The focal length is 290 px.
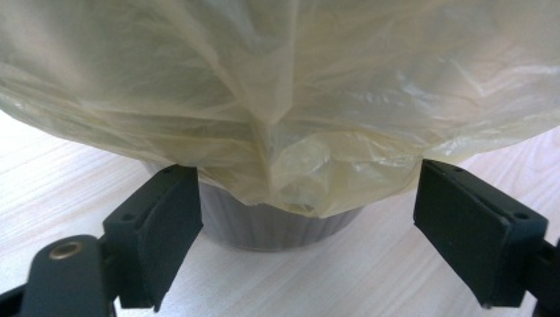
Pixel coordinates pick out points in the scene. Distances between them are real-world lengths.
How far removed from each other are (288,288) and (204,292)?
2.01 inches

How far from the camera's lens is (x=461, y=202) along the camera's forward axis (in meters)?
0.08

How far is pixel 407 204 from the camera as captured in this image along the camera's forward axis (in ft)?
0.70

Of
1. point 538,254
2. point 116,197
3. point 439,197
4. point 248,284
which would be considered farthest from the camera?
point 116,197

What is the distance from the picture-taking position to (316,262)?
0.607ft

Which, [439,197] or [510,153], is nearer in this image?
[439,197]

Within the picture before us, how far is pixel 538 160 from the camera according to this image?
0.24m

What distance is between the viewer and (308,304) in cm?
17.0

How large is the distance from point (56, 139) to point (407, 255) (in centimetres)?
28.5

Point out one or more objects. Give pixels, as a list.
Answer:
- bag (291, 178)

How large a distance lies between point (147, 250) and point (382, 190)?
71 millimetres

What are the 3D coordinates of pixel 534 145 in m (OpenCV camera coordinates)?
(0.224, -0.011, 0.251)

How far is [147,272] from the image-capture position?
0.07 m

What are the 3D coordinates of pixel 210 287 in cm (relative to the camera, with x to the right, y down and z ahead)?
(-4.2, 7.8, 17.4)

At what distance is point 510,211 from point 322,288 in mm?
133

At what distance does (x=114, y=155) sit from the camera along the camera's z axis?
0.746 ft

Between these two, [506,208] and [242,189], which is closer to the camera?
[506,208]

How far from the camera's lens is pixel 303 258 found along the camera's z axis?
18.6 centimetres
